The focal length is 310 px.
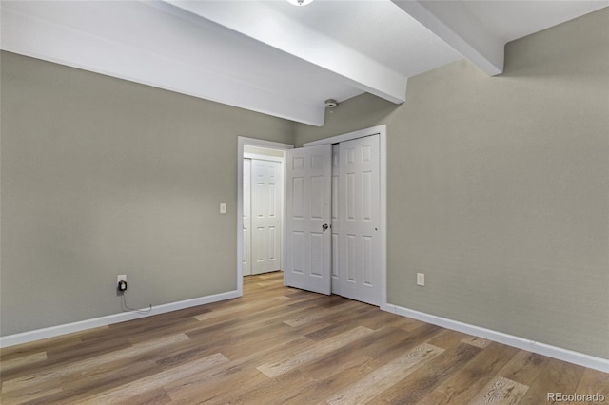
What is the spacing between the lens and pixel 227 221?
405 centimetres

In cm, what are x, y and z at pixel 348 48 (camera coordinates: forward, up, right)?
(277, 138, 39)

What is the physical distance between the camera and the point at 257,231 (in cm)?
558

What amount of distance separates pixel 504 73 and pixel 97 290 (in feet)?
13.9

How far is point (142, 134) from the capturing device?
132 inches

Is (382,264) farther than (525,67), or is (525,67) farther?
(382,264)

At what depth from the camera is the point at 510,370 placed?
221 cm

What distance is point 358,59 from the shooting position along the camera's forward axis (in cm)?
288

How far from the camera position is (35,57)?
2.54 metres

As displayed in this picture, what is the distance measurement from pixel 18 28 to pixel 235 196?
2484mm

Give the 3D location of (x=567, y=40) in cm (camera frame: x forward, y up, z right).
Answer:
(237, 124, 201)

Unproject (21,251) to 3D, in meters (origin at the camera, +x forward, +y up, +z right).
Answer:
(2.66, -0.42, -2.42)

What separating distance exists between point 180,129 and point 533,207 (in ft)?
11.8

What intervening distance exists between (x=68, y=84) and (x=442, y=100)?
3578mm

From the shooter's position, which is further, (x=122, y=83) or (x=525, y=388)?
(x=122, y=83)

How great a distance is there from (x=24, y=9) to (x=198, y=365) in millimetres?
2910

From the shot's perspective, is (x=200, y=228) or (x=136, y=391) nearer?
(x=136, y=391)

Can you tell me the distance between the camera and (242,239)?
13.7 feet

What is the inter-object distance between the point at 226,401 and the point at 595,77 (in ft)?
11.0

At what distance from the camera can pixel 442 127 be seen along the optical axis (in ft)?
10.1

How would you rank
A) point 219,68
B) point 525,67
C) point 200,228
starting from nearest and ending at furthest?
point 525,67 < point 219,68 < point 200,228

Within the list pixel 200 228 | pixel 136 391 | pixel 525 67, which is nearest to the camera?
pixel 136 391

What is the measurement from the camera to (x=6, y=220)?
260 cm
